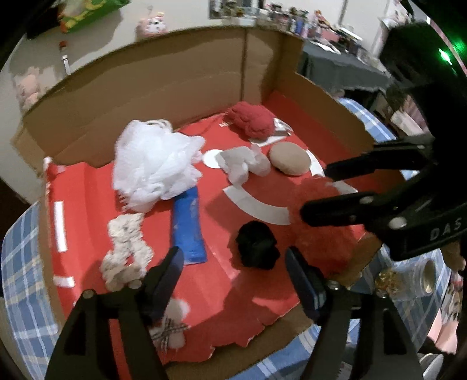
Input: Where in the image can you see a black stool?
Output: black stool not visible
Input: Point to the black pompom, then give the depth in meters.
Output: 256,243, 0.136 m
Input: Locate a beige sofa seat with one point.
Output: not in the image
